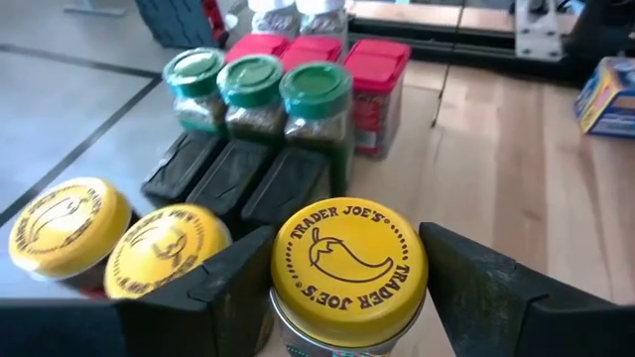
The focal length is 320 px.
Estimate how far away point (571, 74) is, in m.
0.40
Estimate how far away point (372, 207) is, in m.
0.10
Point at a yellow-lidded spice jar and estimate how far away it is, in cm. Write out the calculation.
Location: (349, 262)
Edge pixels: (272, 277), (428, 277)
Size in the image = 428 - 272 = 156 px
Actual size ≈ 4.1 cm
Distance from the camera = focal length × actual size / size in the image = 320 × 4.1 / 156 = 8.4 cm
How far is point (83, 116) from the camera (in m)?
2.08
